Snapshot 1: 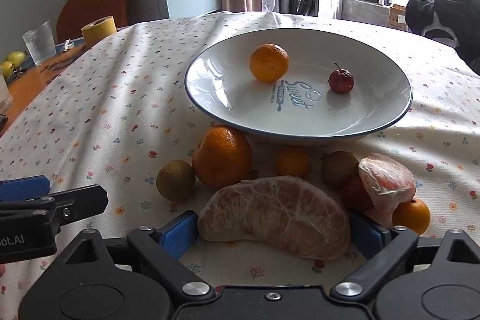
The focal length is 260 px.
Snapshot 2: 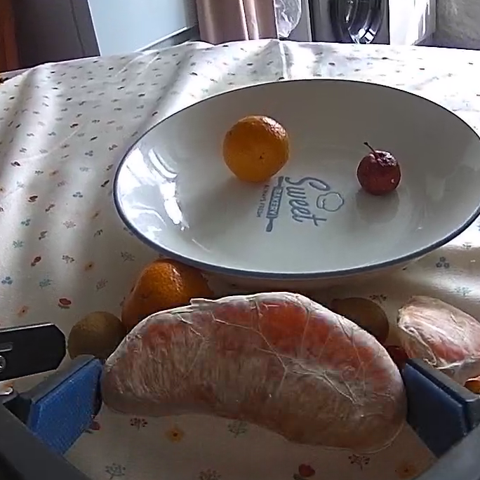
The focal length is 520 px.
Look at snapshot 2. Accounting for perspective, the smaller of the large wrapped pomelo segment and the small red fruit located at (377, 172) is the small red fruit.
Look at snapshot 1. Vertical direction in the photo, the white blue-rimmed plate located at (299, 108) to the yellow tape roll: up.
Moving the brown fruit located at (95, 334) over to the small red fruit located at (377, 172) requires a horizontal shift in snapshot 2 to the right.
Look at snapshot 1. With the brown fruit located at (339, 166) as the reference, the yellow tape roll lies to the left in the picture.
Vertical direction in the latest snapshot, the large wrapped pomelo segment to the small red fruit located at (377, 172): up.
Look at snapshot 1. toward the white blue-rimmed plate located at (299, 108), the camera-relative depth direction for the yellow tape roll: closer
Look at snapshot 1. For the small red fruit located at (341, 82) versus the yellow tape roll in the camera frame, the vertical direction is down.
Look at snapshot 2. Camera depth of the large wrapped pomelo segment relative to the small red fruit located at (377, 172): closer.
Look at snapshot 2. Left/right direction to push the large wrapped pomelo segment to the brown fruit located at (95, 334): left.
